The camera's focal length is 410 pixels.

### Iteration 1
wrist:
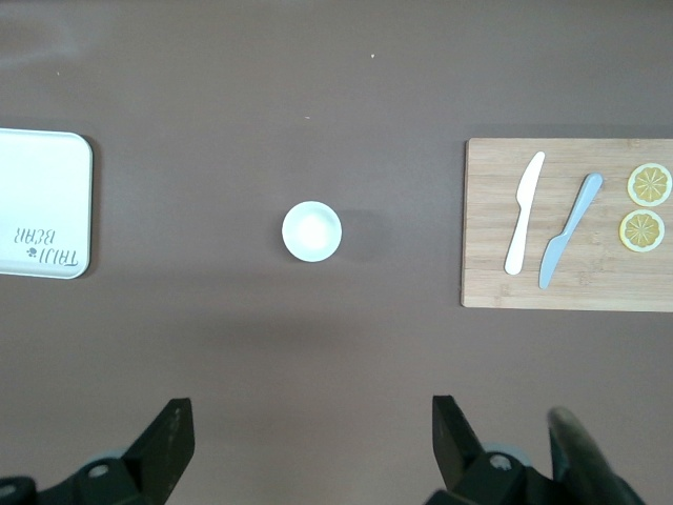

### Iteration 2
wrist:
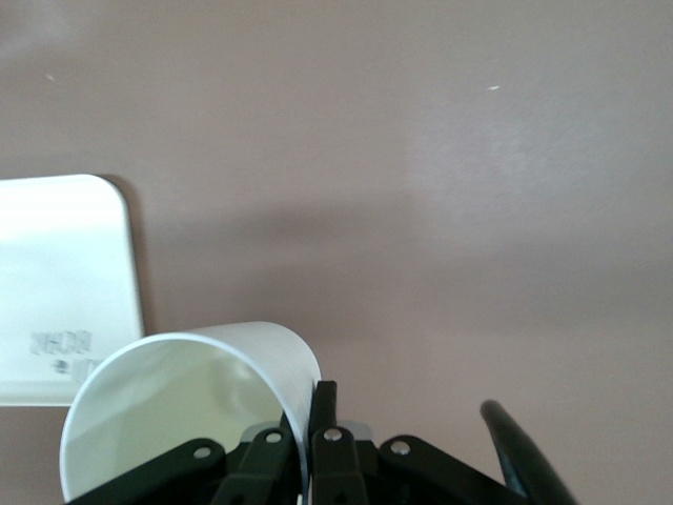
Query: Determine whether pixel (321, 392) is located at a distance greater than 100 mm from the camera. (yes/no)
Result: yes
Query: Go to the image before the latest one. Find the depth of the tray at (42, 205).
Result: About 618 mm.
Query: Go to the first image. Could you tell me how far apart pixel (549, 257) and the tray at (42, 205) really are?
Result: Around 755 mm, point to point.
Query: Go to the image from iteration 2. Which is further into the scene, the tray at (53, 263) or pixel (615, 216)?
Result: That would be the tray at (53, 263).
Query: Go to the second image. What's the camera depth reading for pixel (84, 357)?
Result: 395 mm from the camera.
